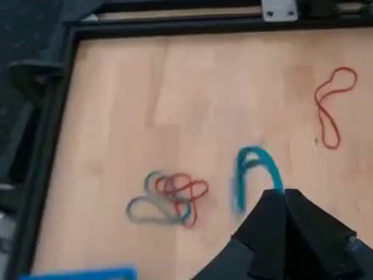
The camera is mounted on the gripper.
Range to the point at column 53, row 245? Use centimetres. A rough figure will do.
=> 44 cm.
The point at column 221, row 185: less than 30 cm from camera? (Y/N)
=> N.
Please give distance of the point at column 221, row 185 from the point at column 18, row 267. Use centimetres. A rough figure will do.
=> 23 cm.
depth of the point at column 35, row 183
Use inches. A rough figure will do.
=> 18 in.
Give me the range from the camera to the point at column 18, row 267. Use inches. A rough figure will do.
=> 17 in.
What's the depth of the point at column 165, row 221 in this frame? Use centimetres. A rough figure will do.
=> 43 cm.
